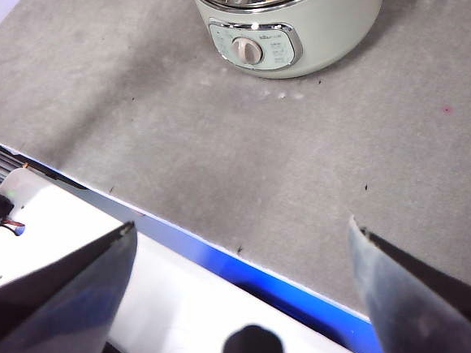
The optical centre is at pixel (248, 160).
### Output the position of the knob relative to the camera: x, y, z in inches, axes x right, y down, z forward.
(0.0, -5.2, 17.6)

